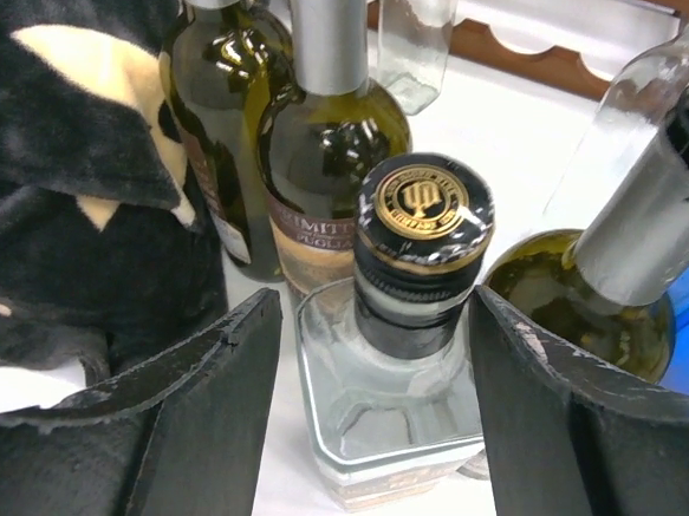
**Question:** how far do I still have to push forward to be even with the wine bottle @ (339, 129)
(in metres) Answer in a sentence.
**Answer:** To be level with the wine bottle @ (339, 129), the gripper must still advance 0.085 metres.

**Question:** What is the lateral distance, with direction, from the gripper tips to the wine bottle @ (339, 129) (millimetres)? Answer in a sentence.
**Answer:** The horizontal offset in the image from the tool tip to the wine bottle @ (339, 129) is 14 millimetres left.

